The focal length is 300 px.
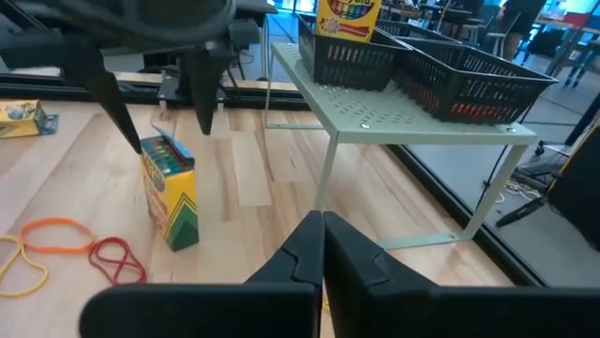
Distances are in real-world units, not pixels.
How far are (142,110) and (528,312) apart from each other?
2.060 feet

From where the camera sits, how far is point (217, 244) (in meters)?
0.328

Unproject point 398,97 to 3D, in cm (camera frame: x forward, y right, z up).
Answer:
(35.5, 11.9, 8.6)

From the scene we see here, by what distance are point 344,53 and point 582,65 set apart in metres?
6.290

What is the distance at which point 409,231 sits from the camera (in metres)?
0.393

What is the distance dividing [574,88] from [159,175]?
675.2cm

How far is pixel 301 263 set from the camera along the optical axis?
0.067 metres

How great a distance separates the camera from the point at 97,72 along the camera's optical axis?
0.678ft

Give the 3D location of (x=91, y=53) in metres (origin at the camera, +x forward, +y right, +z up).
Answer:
(0.201, -0.138, 0.079)

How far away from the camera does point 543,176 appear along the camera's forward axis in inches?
92.77

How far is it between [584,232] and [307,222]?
8.147 feet

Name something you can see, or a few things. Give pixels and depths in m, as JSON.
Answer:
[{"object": "yellow-and-green crayon box", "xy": [171, 195], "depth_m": 0.270}]

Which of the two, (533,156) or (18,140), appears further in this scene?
(533,156)

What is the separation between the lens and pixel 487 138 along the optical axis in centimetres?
29.9

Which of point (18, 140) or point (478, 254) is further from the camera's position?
point (18, 140)

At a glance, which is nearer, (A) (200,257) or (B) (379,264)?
(B) (379,264)

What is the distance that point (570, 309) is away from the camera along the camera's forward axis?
0.109 ft

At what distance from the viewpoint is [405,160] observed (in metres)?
0.537
